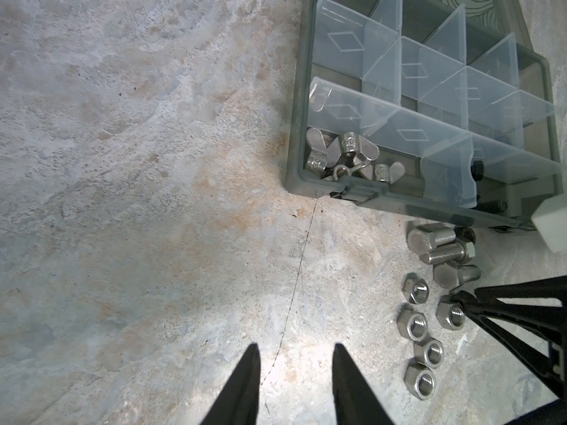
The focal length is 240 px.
What's the z-distance of the point at (187, 198) from the camera? 7.4 inches
How far is the point at (482, 252) away from the point at (166, 396)? 13.0 inches
Can you estimate how far the point at (187, 198) is from the point at (397, 238)? 7.7 inches
Find the depth of the point at (427, 243). 8.5 inches
How far is the point at (171, 209) away from the point at (427, 243)? 8.7 inches
Which is further into the scene, the point at (164, 280) or the point at (482, 252)? the point at (482, 252)
Seen from the camera, which is farther off, the point at (397, 238) or the point at (166, 396)? the point at (397, 238)
If I'm looking through this camera, how far away is the point at (171, 209)? 7.2 inches
